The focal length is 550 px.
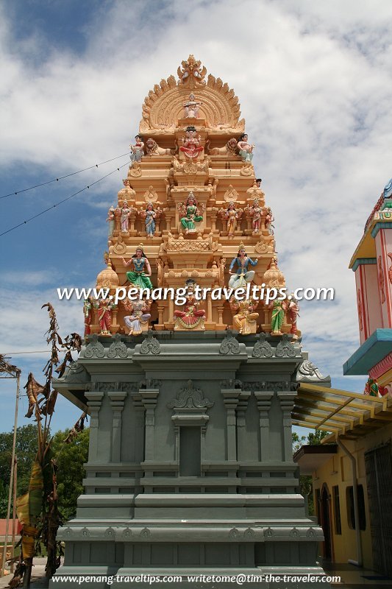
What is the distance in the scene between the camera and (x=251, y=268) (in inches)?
705

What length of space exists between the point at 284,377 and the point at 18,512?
354 inches

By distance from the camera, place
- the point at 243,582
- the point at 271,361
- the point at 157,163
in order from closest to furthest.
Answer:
the point at 243,582, the point at 271,361, the point at 157,163

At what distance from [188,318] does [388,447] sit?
24.7ft

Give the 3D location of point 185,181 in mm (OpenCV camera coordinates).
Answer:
(-352, -3862, 18875)

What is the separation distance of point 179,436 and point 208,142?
1112 cm

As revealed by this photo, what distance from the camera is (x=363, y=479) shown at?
66.0 feet

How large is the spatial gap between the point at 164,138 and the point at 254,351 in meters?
9.56

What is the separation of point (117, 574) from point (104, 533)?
3.73 ft

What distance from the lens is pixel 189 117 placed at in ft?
66.1

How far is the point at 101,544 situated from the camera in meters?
14.2

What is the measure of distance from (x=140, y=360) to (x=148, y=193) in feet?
22.5

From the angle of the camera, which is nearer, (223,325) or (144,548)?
(144,548)

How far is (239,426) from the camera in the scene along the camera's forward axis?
15219 millimetres

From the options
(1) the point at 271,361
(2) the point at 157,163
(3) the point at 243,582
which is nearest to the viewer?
(3) the point at 243,582

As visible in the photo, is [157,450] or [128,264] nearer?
[157,450]

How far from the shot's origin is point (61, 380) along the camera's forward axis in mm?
16781

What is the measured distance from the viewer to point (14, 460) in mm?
25172

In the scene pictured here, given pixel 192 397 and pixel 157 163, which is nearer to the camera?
pixel 192 397

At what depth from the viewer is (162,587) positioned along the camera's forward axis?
13000 millimetres

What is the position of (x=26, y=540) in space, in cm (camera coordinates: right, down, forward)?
(-504, 731, 1645)

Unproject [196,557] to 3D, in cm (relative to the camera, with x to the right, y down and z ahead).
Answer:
(0, 643, 1350)

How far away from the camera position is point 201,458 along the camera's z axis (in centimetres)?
1463
